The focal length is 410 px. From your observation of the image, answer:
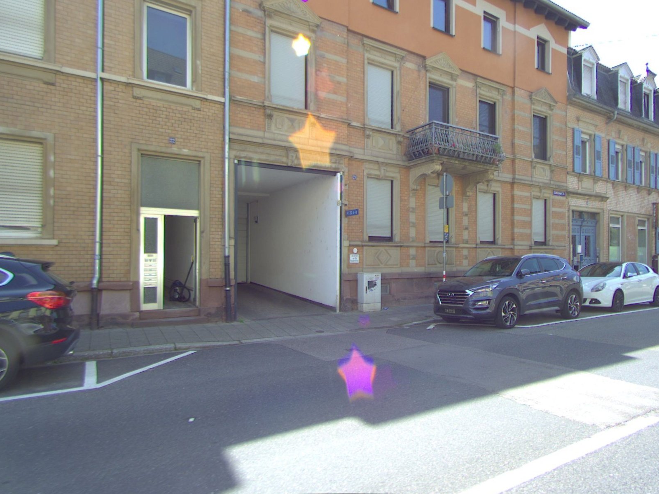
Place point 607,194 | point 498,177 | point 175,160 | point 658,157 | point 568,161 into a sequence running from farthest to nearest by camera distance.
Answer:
point 658,157 > point 607,194 > point 568,161 > point 498,177 > point 175,160

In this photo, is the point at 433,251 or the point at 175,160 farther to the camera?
the point at 433,251

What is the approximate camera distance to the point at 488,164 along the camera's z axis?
41.9 ft

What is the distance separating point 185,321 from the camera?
9.11 m

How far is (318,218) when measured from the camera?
12052 millimetres

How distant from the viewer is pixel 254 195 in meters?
16.2

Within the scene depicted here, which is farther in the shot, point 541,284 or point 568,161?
point 568,161

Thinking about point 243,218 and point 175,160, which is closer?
point 175,160

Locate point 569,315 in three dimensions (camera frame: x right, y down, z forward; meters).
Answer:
(6.23, 1.71, 10.22)

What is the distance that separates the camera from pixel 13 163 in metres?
8.04

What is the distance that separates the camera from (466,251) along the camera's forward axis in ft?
45.8

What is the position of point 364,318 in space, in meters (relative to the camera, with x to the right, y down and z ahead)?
(0.89, 1.74, 10.18)

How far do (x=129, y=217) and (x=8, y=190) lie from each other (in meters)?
2.06

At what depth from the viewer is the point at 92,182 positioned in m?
8.53

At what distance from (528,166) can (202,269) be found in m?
12.8

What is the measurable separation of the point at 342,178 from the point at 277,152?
6.55ft

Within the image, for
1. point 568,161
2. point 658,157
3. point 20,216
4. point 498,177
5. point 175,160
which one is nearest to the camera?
point 20,216

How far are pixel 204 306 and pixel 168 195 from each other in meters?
2.51

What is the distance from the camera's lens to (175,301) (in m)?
10.5

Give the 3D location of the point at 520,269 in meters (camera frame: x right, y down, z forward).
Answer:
(4.48, 0.52, 9.27)

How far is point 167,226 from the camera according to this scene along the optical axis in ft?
49.3

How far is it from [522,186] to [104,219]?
13971 millimetres

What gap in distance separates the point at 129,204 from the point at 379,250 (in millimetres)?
6632
